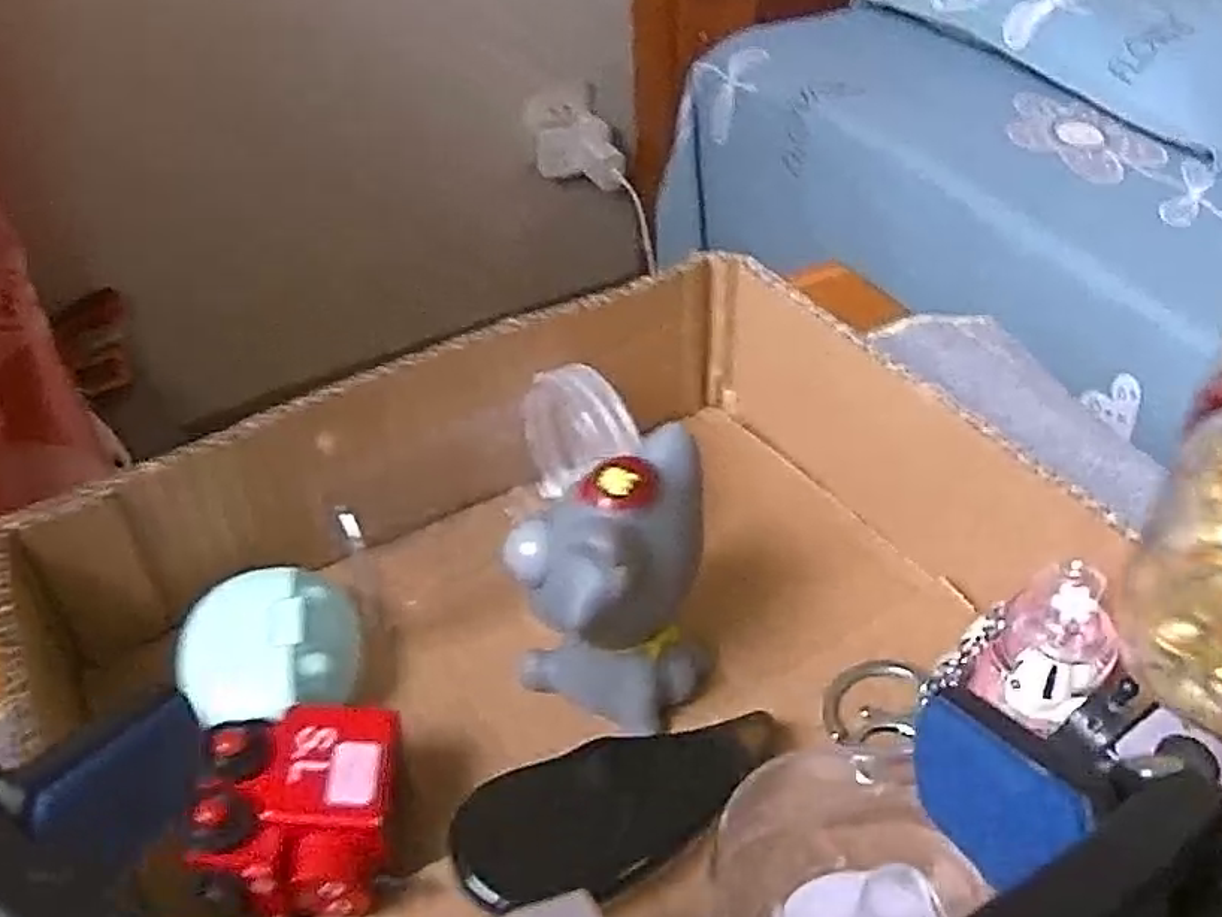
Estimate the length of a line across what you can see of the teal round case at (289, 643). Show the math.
Physical size ≈ 5.3 cm
Edge pixels: (174, 654), (365, 636)
Apparent size = √((365 − 174)² + (654 − 636)²) = 192 px
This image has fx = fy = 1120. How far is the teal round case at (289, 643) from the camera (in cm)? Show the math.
Distance = focal length × physical size / apparent size = 1120 × 5.3 / 192 = 30.9 cm
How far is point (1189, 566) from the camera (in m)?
0.146
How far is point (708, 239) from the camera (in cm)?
110.6
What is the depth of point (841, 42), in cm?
100.6
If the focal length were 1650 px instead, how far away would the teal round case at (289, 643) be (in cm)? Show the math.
Distance = focal length × physical size / apparent size = 1650 × 5.3 / 192 = 45.5 cm
